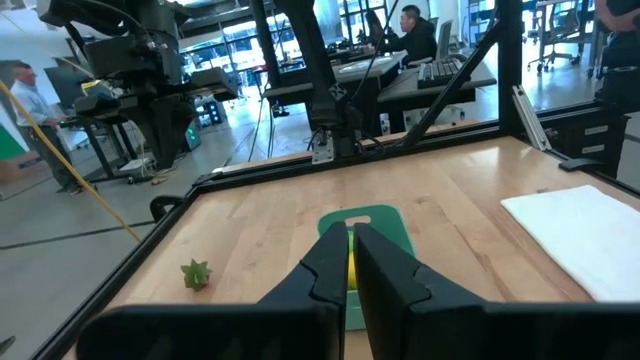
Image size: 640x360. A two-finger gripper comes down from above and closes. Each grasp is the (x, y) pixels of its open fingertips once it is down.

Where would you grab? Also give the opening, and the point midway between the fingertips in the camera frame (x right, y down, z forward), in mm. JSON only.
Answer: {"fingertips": [[172, 290], [224, 273]], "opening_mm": 69, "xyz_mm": [-164, 131, 429]}

